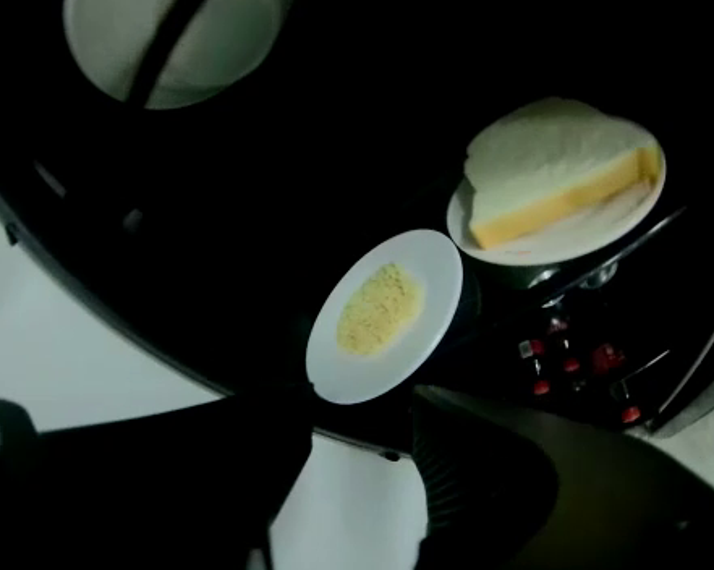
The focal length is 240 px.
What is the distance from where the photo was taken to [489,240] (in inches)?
4.68

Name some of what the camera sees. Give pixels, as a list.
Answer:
- plate (358, 374)

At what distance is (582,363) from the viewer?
318 millimetres

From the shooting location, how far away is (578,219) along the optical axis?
0.088 meters

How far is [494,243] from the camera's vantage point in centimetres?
11.8

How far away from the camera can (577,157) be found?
84mm

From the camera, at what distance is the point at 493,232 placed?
0.116 meters

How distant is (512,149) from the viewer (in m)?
0.122
